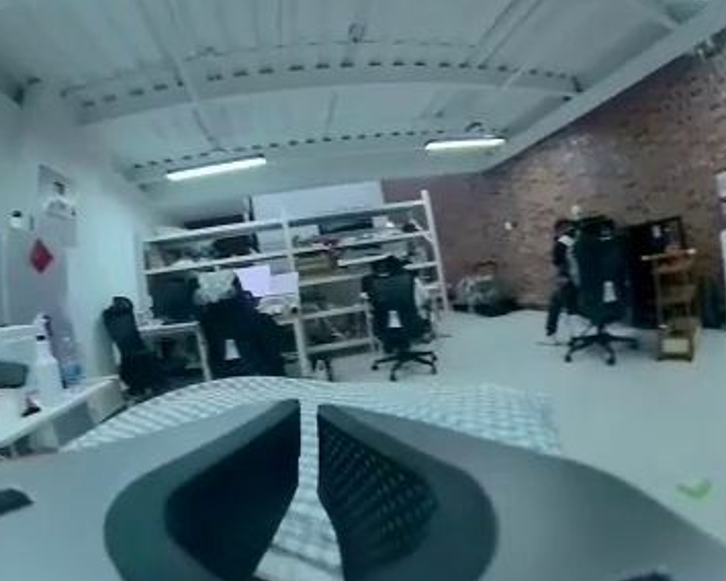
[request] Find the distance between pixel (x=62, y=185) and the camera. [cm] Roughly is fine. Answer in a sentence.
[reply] From the viewpoint of this photo, pixel (x=62, y=185) is 158 cm away.
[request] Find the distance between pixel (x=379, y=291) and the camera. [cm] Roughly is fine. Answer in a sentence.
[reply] From the viewpoint of this photo, pixel (x=379, y=291) is 286 cm away.
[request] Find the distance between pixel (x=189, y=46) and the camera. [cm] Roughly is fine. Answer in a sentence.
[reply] From the viewpoint of this photo, pixel (x=189, y=46) is 158 cm away.
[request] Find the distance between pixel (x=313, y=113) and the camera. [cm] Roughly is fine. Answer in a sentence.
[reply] From the viewpoint of this photo, pixel (x=313, y=113) is 303 cm away.
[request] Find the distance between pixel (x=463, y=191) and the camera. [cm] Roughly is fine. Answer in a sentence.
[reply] From the viewpoint of this photo, pixel (x=463, y=191) is 583 cm away.
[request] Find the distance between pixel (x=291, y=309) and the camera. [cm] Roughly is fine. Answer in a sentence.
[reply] From the viewpoint of this photo, pixel (x=291, y=309) is 282 cm away.
